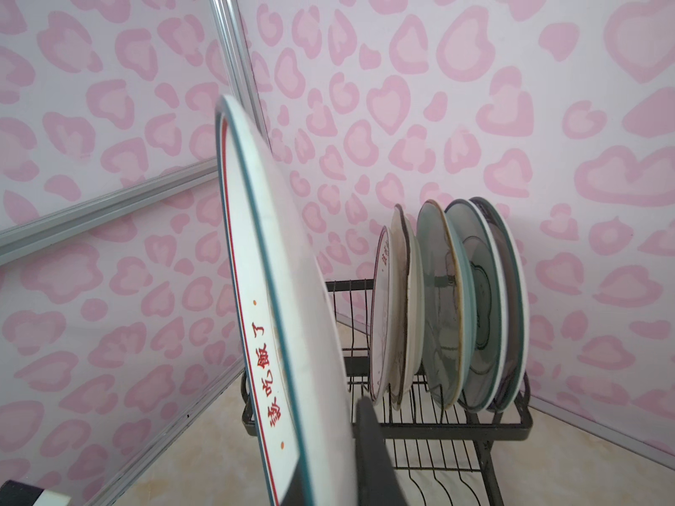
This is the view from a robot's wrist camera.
As seen in the photo, which lies farther from the camera: the white plate at (284,307) or the surface at (14,119)?
Answer:
surface at (14,119)
Find the distance between the surface at (542,168) and the camera. Give it in centimeters. Just the number.
Answer:
36.1
Compare the depth of the surface at (353,454) and the surface at (608,109); which is closer to the camera?
Answer:
surface at (353,454)
Depth estimate for the surface at (203,48), please. Give it in centimeters. Just the number.
Answer:
50.5
how far the surface at (313,17) from the white plate at (284,307)
Give it in centimeters. Just the number.
Answer:
51.9
The surface at (14,119) is how far from the surface at (542,168) (centimeters)? Just the number.
Answer:
66.5
What's the camera depth reading for the surface at (116,244) (centimeters)? Just the number.
Answer:
46.4
